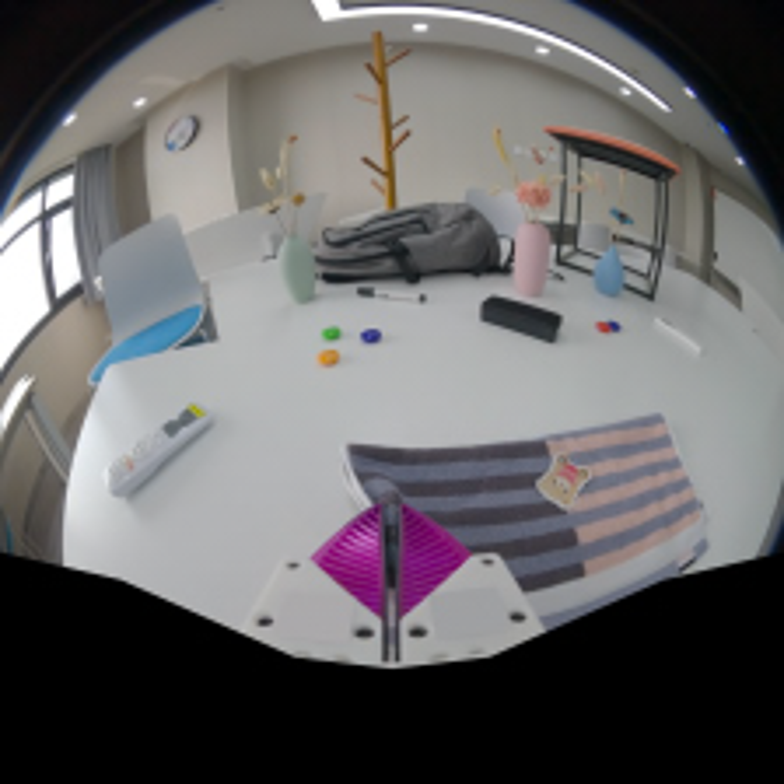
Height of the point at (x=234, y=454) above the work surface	0.000 meters
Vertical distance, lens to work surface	0.214 meters
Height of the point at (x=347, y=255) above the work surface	0.072 meters
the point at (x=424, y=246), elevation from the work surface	0.081 meters
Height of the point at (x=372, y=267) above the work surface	0.040 meters
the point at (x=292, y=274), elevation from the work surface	0.069 meters
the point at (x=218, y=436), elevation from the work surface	0.000 meters
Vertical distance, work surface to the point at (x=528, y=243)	0.112 meters
